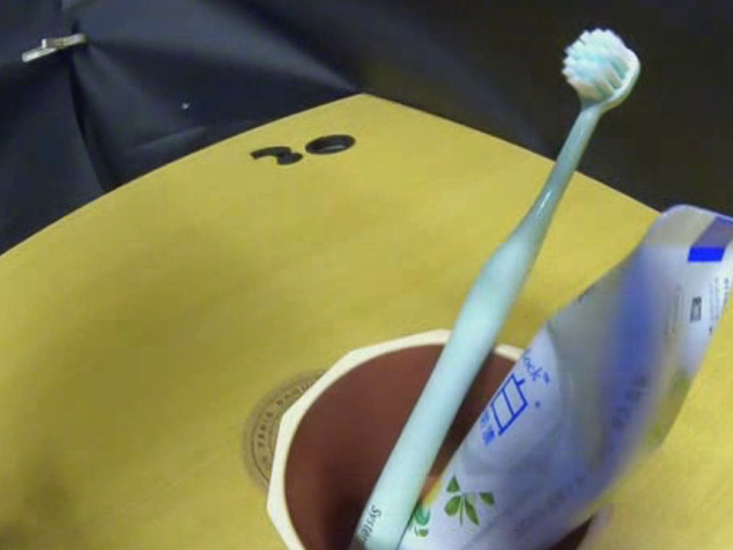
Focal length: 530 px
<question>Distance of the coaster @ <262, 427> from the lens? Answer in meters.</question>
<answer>0.270</answer>
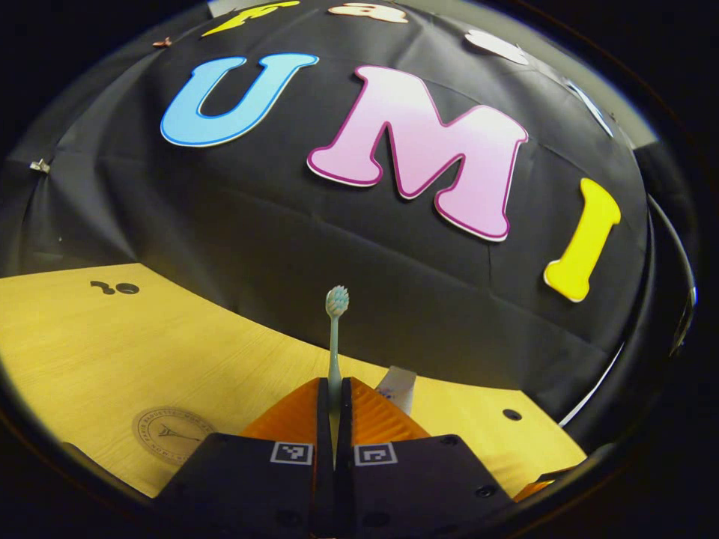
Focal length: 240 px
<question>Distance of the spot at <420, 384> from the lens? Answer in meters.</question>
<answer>0.405</answer>
